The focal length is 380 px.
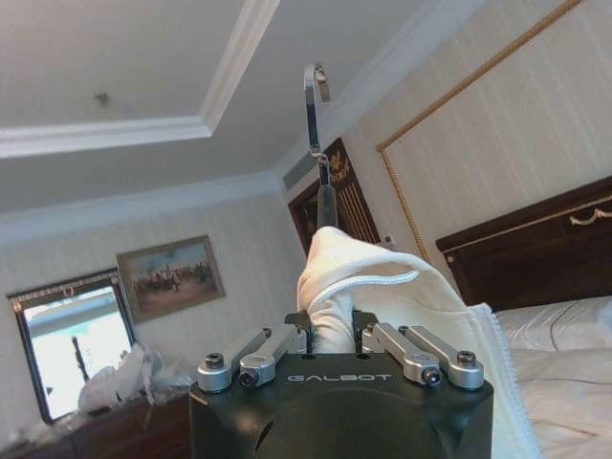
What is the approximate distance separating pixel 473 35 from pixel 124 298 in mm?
3092

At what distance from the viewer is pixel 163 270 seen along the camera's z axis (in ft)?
10.836

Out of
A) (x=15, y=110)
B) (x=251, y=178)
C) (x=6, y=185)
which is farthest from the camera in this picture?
(x=251, y=178)

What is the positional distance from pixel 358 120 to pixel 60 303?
2.672 meters

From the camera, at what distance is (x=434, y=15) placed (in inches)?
86.12

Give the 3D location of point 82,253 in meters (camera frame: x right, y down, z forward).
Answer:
(-1.839, 0.159, 3.055)

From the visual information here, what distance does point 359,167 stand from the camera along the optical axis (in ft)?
9.977

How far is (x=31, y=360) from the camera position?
8.684 feet

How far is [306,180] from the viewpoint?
3.699 metres

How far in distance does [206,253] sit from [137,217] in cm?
68.2

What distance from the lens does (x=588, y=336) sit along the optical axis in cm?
151.4

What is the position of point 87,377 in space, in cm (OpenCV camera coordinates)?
(-164.7, 106.7, 278.9)

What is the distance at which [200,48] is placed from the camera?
206.2cm

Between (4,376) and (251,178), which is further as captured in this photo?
(251,178)

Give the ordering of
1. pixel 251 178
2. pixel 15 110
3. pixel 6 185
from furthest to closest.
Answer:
pixel 251 178, pixel 6 185, pixel 15 110

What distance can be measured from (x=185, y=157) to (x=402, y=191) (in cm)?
171.3

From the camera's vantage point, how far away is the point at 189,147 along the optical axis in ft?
9.461

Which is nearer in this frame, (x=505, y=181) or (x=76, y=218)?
(x=505, y=181)

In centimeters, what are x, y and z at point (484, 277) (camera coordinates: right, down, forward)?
(106.5, 26.2, 227.1)

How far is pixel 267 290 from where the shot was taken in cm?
372.2

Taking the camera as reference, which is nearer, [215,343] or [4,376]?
[4,376]

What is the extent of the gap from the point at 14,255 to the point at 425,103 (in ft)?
10.381

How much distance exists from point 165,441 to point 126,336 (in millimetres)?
894
